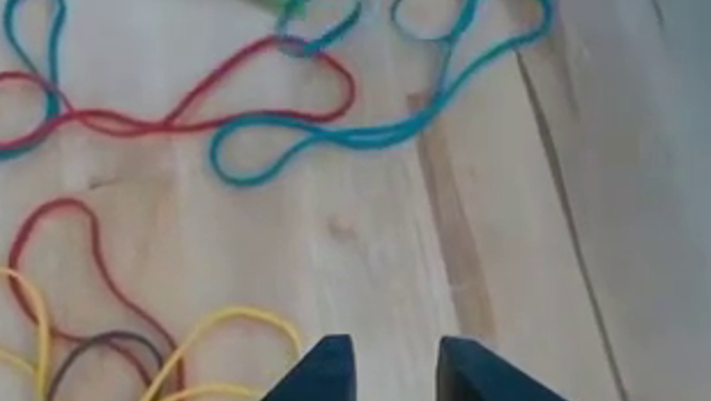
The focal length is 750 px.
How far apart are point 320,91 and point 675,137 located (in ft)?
0.418

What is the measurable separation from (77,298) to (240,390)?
68mm

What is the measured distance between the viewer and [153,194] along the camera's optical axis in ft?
0.889

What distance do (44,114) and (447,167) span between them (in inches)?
6.10

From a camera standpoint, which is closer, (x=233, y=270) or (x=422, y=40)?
(x=233, y=270)

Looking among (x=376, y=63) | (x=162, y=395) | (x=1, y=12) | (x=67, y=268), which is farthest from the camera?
(x=1, y=12)

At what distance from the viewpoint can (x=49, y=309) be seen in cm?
25.6

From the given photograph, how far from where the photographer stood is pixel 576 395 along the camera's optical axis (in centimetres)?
23.3

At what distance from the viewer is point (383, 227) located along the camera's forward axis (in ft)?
0.854

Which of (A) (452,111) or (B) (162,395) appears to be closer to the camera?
(B) (162,395)

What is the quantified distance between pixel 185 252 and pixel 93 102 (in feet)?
0.245

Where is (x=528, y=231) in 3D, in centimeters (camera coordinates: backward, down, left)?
(-25.6, 1.1, -5.8)

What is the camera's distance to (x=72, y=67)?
0.971 ft

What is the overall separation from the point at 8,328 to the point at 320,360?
19.9 cm

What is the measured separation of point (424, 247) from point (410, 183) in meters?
0.025

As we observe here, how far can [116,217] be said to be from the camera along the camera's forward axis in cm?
26.9

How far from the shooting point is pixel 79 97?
0.290 meters

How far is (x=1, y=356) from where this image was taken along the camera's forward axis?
0.820 feet

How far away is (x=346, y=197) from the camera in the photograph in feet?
0.872

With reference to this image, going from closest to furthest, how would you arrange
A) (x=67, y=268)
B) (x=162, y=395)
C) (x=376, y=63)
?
1. (x=162, y=395)
2. (x=67, y=268)
3. (x=376, y=63)

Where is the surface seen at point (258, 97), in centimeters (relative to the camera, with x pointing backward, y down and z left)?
(-28.4, -3.8, 3.7)

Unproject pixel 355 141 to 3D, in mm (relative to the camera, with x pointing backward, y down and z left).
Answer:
(-273, -21, 0)
